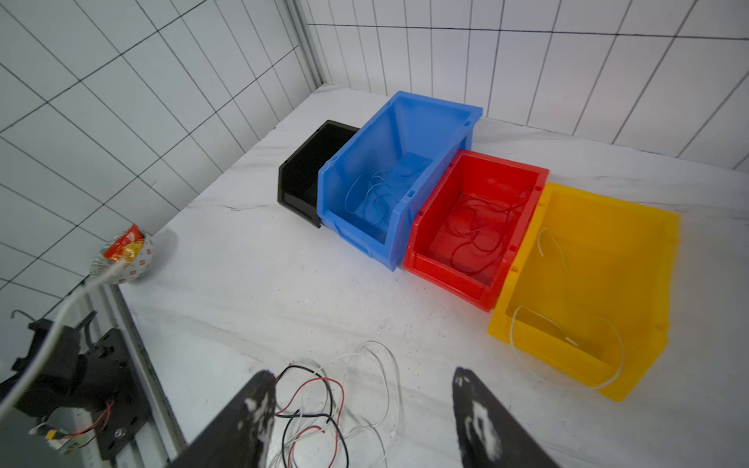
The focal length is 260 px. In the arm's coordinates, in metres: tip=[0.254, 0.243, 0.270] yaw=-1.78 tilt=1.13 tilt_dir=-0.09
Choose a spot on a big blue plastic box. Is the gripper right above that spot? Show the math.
Big blue plastic box: pixel (349, 227)
Where the gripper would land: (418, 428)
Error right in the picture: about -0.073 m
Error up in the picture: about 0.233 m
Picture right, in the arm's axes = (cos(yaw), sin(yaw)) = (cos(-1.78), sin(-1.78)) = (-0.208, -0.978)
Picture up, in the arm's axes = (-sin(yaw), cos(yaw)) = (0.978, -0.208)
Move = error right * picture right + error up * picture up = -0.073 * (-0.208, -0.978) + 0.233 * (0.978, -0.208) = (0.243, 0.023) m
Goal = tip + move = (0.254, 0.243) + (0.243, 0.023) = (0.497, 0.266) m
Distance to move = sqrt(0.243^2 + 0.023^2) = 0.244 m
Lined up (within 0.02 m)? 0.244 >= 0.02, so no
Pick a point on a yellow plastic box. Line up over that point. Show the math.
Yellow plastic box: pixel (639, 242)
Where the gripper would land: (418, 428)
Error right in the picture: about 0.270 m
Error up in the picture: about 0.159 m
Picture right, in the arm's axes = (cos(yaw), sin(yaw)) = (cos(-1.78), sin(-1.78)) = (-0.208, -0.978)
Picture up, in the arm's axes = (-sin(yaw), cos(yaw)) = (0.978, -0.208)
Move = error right * picture right + error up * picture up = 0.270 * (-0.208, -0.978) + 0.159 * (0.978, -0.208) = (0.099, -0.297) m
Goal = tip + move = (0.254, 0.243) + (0.099, -0.297) = (0.353, -0.054) m
Distance to move = sqrt(0.099^2 + (-0.297)^2) = 0.313 m
Already lined up (within 0.02 m)? 0.313 >= 0.02, so no
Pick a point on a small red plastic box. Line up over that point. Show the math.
Small red plastic box: pixel (446, 275)
Where the gripper would land: (418, 428)
Error right in the picture: about 0.057 m
Error up in the picture: about 0.147 m
Picture right, in the arm's axes = (cos(yaw), sin(yaw)) = (cos(-1.78), sin(-1.78)) = (-0.208, -0.978)
Picture up, in the arm's axes = (-sin(yaw), cos(yaw)) = (0.978, -0.208)
Move = error right * picture right + error up * picture up = 0.057 * (-0.208, -0.978) + 0.147 * (0.978, -0.208) = (0.132, -0.086) m
Goal = tip + move = (0.254, 0.243) + (0.132, -0.086) = (0.386, 0.157) m
Distance to move = sqrt(0.132^2 + (-0.086)^2) = 0.158 m
Already lined up (within 0.02 m)? 0.158 >= 0.02, so no
